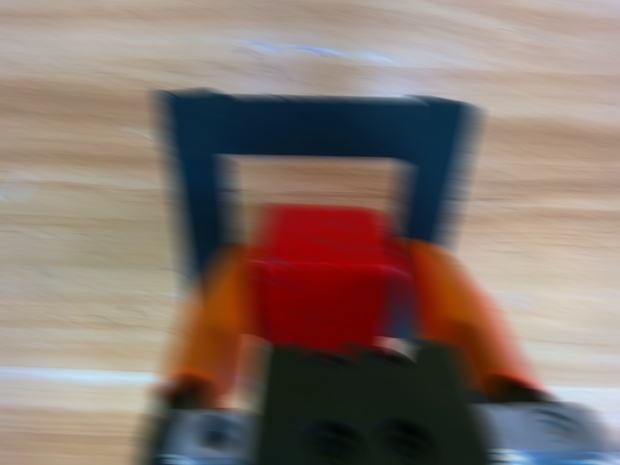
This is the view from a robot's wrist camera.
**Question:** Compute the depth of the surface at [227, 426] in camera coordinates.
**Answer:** 7.5 cm

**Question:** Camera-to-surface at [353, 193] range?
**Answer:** 13.8 cm

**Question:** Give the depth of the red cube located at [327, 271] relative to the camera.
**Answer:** 10.4 cm

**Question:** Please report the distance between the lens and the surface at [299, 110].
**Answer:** 12.5 cm

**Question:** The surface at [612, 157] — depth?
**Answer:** 13.0 cm

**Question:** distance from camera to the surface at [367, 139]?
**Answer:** 12.9 cm

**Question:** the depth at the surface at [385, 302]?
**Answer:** 10.9 cm

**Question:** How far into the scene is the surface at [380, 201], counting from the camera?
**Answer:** 13.9 cm

